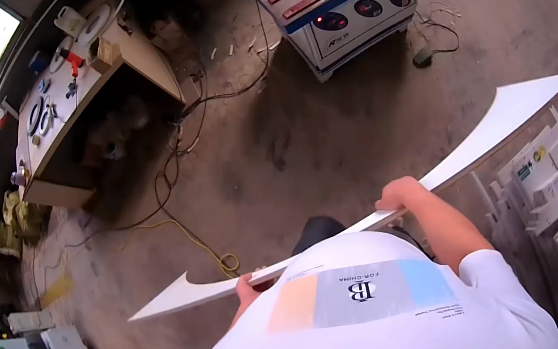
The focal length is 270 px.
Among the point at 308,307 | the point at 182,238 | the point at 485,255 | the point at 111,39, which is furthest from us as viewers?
the point at 182,238

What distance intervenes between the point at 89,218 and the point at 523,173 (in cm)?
316.8

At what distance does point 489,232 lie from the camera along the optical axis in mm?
1064

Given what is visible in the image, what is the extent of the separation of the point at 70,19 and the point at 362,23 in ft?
6.79

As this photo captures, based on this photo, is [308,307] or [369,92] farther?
[369,92]

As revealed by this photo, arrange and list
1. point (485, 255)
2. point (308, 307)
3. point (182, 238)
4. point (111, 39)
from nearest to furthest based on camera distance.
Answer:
point (308, 307) < point (485, 255) < point (111, 39) < point (182, 238)

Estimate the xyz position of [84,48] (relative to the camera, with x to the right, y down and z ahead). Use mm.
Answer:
(-1281, -747, 1239)

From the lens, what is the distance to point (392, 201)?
0.58 metres

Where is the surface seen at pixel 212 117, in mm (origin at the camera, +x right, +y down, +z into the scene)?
(-488, -402, 1866)

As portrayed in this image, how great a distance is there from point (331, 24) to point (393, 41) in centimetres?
74.7

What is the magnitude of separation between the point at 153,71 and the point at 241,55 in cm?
68.0

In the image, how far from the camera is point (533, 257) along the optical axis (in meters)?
0.82

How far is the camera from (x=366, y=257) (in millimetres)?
343

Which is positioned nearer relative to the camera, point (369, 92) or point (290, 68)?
point (369, 92)

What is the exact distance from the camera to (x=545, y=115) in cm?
101.5

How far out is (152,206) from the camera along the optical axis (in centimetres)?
189.0

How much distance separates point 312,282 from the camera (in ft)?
1.03

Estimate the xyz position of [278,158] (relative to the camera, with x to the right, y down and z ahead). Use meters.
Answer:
(-0.002, -0.100, 1.673)

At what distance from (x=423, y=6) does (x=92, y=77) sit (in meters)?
2.38

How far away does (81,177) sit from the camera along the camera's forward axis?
204.3cm

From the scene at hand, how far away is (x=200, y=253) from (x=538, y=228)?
190.1 centimetres

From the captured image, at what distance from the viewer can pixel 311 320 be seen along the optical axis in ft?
0.81

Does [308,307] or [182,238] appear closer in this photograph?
[308,307]
